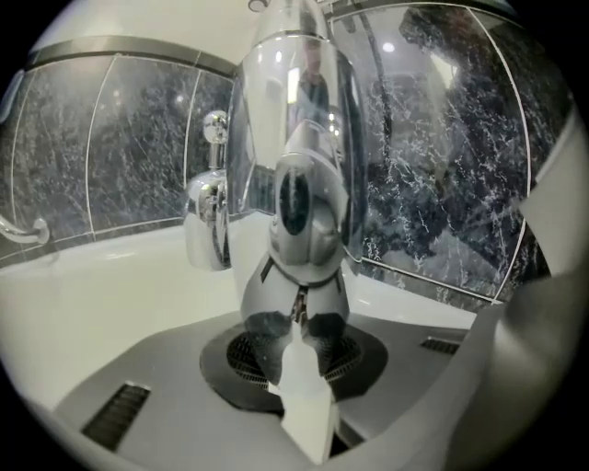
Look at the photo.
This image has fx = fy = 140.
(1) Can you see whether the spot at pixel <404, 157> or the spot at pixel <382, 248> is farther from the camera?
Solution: spot at pixel <382, 248>
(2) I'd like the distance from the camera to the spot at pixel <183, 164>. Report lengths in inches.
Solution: 10.4
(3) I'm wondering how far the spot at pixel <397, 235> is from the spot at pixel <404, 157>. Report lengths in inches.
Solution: 3.2
